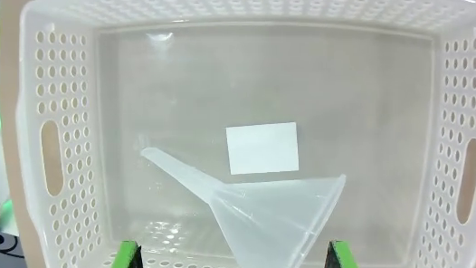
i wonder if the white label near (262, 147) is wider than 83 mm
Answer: No
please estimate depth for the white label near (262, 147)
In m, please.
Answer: ~0.236 m
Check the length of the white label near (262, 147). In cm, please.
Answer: ~5.1 cm
